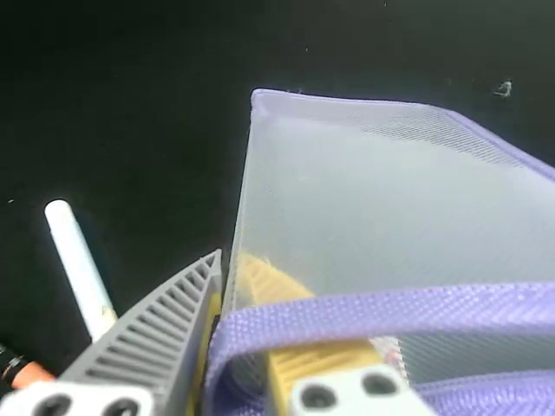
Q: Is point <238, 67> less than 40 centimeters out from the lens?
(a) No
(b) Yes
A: b
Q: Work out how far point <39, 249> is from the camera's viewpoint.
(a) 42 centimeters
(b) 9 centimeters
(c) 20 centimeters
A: c
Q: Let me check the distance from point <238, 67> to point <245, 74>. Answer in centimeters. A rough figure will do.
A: 1 centimeter
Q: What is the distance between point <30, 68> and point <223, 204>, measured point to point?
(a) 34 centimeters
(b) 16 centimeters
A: b
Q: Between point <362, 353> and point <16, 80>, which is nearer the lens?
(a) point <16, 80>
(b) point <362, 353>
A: b
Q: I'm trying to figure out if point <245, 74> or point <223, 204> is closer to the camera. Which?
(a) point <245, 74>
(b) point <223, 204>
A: b
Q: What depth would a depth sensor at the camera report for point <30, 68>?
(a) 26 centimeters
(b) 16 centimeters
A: a
